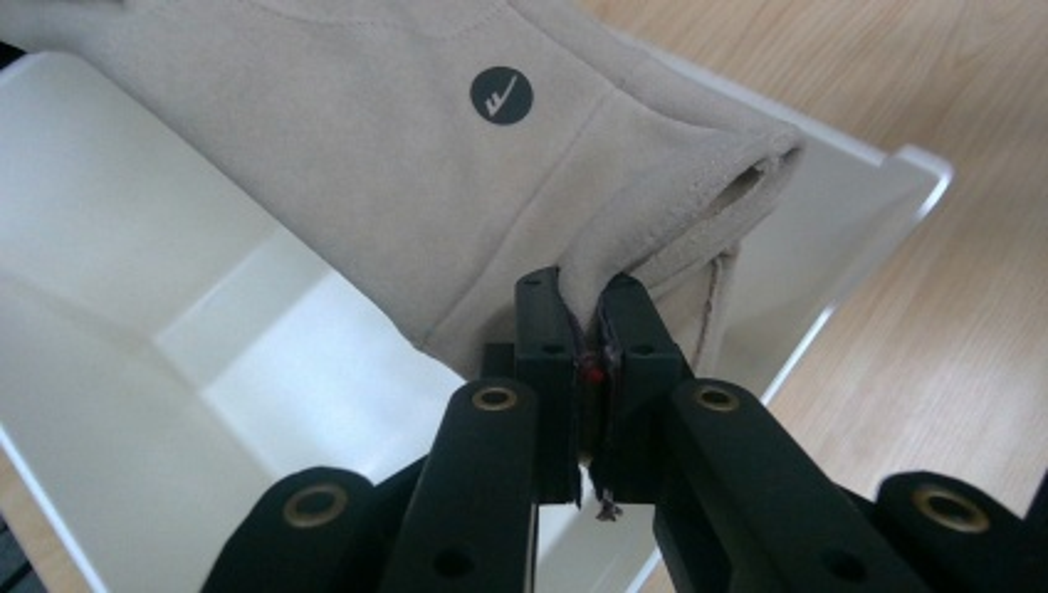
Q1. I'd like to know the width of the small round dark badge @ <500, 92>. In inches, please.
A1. Roughly 0.7 in

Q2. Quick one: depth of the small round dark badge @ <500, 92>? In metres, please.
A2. Roughly 0.164 m

